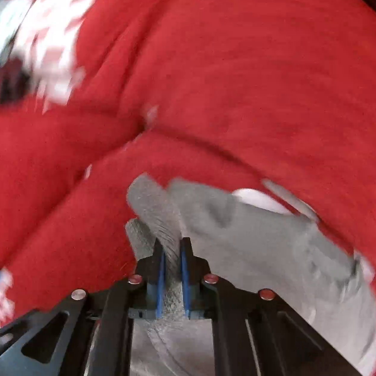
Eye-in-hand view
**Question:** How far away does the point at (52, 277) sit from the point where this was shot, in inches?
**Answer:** Its depth is about 5.1 in.

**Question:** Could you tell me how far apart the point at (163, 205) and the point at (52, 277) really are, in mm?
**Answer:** They're about 140 mm apart.

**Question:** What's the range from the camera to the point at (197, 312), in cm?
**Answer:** It's about 6.6 cm away.

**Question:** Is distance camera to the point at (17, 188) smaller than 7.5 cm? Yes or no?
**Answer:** No

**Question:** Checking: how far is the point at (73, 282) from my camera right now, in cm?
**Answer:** Approximately 13.3 cm.

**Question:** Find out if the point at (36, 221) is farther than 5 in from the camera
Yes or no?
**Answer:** Yes

